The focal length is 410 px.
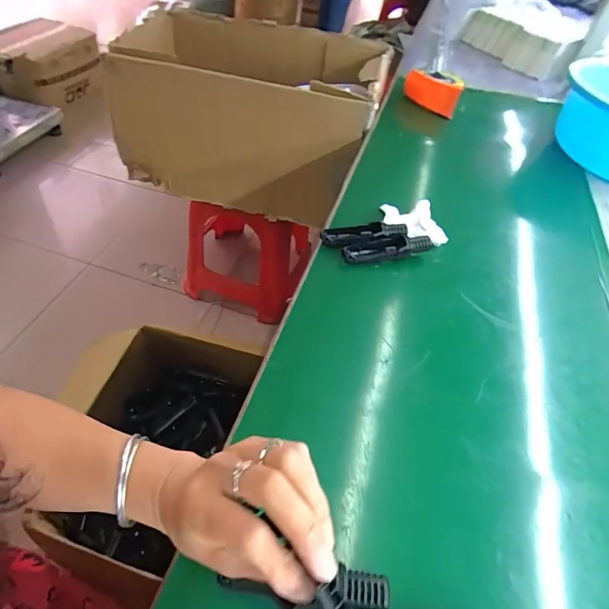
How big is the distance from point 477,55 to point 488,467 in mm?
1229

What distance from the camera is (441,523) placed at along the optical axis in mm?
378

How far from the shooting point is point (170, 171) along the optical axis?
1143mm

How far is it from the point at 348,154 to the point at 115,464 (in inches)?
27.67

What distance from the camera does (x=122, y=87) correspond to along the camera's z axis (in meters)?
0.955

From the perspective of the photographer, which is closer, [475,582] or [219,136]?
[475,582]

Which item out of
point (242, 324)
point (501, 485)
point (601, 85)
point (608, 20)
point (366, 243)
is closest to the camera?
point (501, 485)

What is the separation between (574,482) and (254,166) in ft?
2.970

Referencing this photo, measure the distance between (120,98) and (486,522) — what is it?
1130 millimetres

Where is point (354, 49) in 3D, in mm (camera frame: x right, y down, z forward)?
(124, -649, 1015)

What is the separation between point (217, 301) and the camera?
1.409m

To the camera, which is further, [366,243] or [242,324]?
[242,324]

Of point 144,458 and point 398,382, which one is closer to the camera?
point 144,458

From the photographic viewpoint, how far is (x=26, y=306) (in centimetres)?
157.3

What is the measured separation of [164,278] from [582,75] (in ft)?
4.217

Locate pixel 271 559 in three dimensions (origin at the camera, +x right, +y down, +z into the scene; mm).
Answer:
(-18, 130, 216)

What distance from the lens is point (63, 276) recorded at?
154.7cm

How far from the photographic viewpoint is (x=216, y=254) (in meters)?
1.670

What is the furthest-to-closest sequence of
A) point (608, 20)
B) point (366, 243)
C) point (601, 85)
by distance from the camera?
point (608, 20) → point (601, 85) → point (366, 243)

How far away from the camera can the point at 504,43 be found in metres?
1.148

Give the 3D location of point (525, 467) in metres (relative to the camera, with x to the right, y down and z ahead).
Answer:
(0.208, 0.154, 0.413)

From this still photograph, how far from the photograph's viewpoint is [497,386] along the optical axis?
1.528 ft

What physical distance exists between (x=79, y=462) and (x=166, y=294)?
1205 mm
